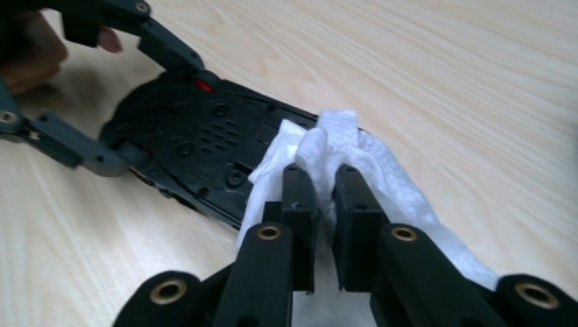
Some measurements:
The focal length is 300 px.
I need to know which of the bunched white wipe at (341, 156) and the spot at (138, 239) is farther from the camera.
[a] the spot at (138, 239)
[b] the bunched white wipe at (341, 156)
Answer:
[a]
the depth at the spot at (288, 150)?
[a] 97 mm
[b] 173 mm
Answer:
[a]
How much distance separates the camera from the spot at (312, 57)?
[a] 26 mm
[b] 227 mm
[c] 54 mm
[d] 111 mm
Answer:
[b]
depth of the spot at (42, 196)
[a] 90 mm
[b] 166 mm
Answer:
[b]
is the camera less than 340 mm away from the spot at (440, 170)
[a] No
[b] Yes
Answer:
[b]
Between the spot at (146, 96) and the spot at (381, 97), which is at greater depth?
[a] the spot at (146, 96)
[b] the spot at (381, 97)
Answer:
[b]
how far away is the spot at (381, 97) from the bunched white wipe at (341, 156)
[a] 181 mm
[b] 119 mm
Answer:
[b]
